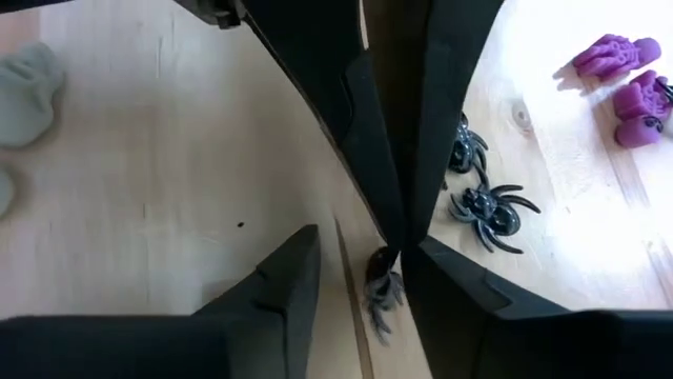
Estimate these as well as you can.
What is the up/down distance the TCP must travel in the tool frame to align with the tiny black spider at (381, 286)? Reply in plain English. It's 10 millimeters down.
To get my fingers lined up with the tiny black spider at (381, 286), which way and how far do I move sideways? Reply in plain English. Just about 4 millimeters right.
depth from camera for the tiny black spider at (381, 286)
Reply in plain English. Roughly 106 millimeters.
